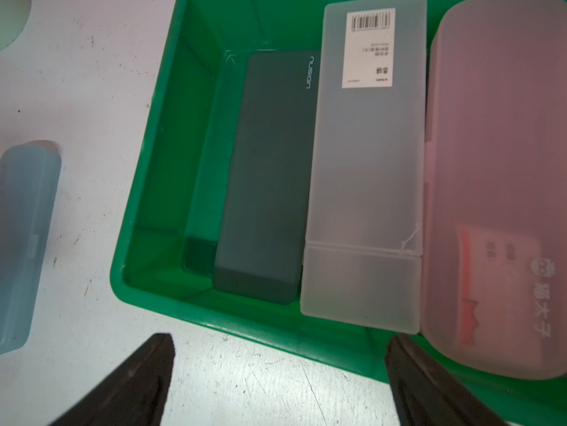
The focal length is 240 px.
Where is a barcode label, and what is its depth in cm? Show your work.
Pixel: (370, 21)
Endpoints: (351, 23), (390, 19)
Apparent size = √((390 - 351)² + (23 - 19)²) = 39 px
Actual size ≈ 2.7 cm
Depth = focal length · actual size / apparent size = 240 · 2.7 / 39 = 16.6 cm
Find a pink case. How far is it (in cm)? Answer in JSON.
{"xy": [500, 250], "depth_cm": 14.0}
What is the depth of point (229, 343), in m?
0.211
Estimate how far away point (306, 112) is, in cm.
19.8
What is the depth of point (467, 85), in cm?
16.0
